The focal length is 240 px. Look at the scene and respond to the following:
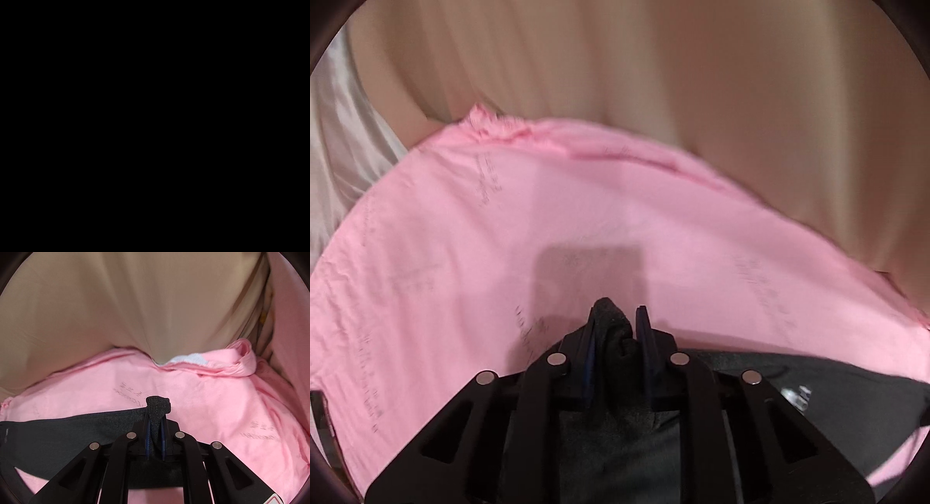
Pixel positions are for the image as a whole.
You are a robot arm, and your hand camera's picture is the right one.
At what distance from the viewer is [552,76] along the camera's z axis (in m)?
0.223

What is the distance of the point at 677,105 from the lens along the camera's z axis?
0.198 meters

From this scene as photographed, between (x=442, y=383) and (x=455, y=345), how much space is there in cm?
3.5

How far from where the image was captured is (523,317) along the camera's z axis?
0.173 meters

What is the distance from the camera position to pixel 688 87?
0.171 meters

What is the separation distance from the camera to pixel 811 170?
0.536 ft

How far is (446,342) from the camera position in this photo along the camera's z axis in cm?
15.2

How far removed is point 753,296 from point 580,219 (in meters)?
0.178

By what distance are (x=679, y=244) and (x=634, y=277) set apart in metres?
0.055

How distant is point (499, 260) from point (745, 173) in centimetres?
26.6

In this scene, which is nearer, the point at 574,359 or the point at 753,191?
the point at 574,359

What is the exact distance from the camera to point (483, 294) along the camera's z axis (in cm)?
17.8

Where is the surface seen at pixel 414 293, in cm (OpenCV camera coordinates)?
(-19.6, 3.5, 16.8)

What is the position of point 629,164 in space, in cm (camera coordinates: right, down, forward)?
(1.4, -10.7, 26.3)

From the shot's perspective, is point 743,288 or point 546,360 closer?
point 546,360

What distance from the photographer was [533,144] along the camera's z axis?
0.283 m

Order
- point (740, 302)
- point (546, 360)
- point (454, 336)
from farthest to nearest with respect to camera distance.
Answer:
point (740, 302), point (454, 336), point (546, 360)
